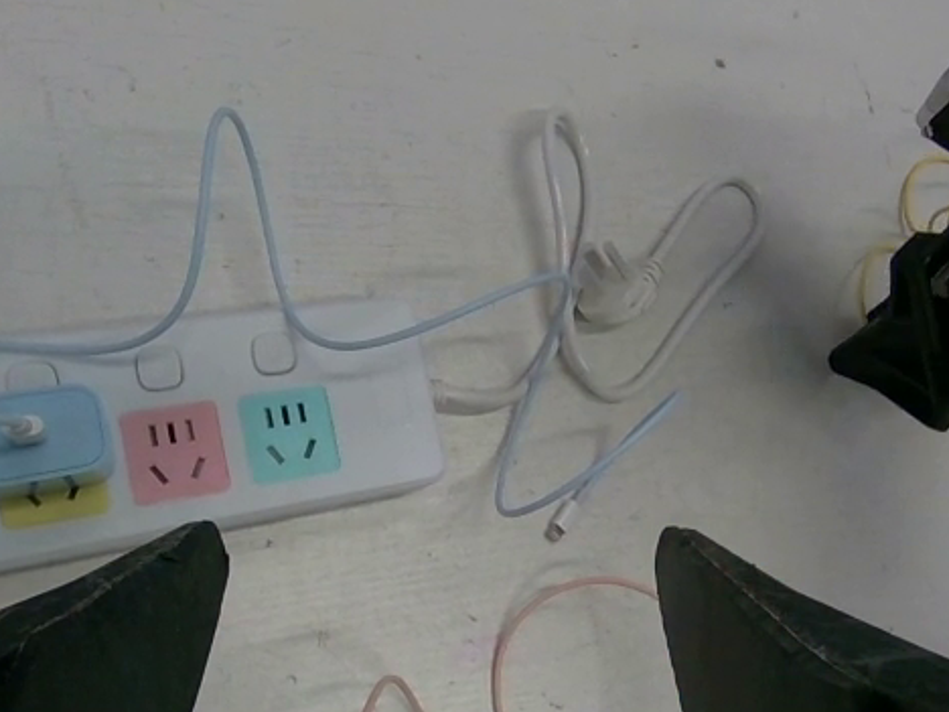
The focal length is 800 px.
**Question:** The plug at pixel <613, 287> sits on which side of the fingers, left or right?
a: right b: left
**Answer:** a

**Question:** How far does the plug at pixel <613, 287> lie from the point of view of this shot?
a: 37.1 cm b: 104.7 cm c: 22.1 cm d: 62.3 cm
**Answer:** a

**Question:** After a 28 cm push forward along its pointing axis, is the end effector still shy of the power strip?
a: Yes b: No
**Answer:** b

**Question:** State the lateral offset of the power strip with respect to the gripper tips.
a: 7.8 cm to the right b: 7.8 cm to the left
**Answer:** b

